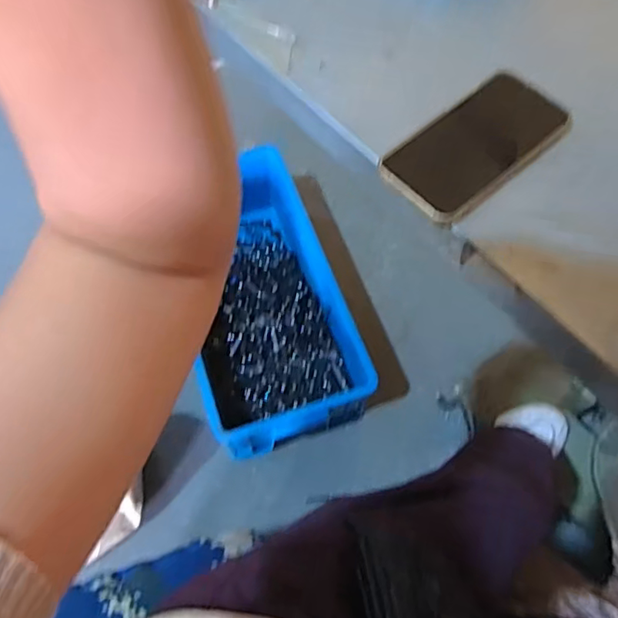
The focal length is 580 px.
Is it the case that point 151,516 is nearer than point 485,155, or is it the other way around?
point 485,155

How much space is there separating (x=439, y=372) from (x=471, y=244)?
844mm

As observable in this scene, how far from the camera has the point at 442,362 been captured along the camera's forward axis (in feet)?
4.046

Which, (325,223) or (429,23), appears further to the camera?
(325,223)

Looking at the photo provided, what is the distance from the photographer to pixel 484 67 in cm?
48.9

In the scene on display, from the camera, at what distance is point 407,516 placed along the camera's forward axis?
0.564 m

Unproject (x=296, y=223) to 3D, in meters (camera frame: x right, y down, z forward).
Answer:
(-0.027, -0.180, 1.220)

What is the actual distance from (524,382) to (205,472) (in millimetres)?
651

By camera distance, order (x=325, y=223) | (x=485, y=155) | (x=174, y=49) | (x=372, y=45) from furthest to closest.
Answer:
1. (x=325, y=223)
2. (x=372, y=45)
3. (x=485, y=155)
4. (x=174, y=49)

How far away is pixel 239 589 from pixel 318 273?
73.4 centimetres

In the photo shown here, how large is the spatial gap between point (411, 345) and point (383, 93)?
0.839 m

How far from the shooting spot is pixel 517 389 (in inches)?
45.57

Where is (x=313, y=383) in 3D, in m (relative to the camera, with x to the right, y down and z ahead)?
(0.008, 0.145, 1.121)

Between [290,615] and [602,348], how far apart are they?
0.324m

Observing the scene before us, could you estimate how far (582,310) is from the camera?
0.395 metres

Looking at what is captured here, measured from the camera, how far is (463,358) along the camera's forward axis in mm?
1213

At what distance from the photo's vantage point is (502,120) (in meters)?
0.455

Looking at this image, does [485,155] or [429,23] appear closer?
[485,155]

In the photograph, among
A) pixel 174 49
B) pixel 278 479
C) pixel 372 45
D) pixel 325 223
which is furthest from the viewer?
pixel 325 223

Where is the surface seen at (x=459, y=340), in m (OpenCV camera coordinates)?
(0.314, 0.066, 1.228)

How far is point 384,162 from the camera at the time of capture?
1.425 feet

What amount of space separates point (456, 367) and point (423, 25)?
820 mm

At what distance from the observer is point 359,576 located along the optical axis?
0.490m
